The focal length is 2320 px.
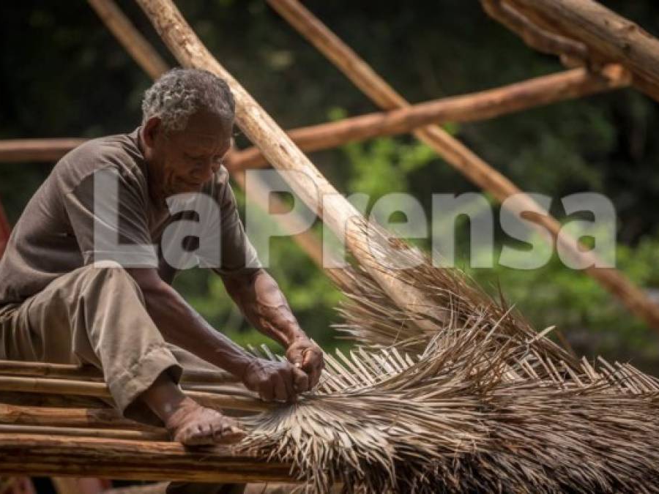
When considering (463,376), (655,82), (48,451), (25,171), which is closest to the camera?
(48,451)

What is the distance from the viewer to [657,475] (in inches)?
208

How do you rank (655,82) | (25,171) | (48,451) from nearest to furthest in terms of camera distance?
(48,451), (655,82), (25,171)

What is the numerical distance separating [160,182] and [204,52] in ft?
7.75

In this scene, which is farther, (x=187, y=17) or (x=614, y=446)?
(x=187, y=17)

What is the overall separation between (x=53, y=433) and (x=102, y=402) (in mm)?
654

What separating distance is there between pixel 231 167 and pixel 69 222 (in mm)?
5757

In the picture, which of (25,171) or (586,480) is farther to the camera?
(25,171)

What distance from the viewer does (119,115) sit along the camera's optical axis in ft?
57.3

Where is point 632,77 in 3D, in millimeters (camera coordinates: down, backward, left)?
(-644, -8826, -1153)

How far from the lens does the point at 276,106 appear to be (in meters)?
17.4

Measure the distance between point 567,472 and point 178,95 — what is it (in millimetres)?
1316

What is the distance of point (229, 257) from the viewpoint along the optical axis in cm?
626

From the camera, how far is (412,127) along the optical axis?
10921 mm

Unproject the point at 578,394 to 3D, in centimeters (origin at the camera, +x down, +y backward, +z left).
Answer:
(37, -573, -62)

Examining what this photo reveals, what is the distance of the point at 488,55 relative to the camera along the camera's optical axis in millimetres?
18170

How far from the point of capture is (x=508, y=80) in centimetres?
1815

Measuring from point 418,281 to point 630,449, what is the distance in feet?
4.13

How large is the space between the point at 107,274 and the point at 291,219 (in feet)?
21.4

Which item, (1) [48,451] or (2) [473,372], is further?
(2) [473,372]

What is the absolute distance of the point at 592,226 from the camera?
1725 centimetres

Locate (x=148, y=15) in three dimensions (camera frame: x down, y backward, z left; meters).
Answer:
(-0.84, -8.38, 0.65)

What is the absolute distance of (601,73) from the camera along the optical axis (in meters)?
9.76
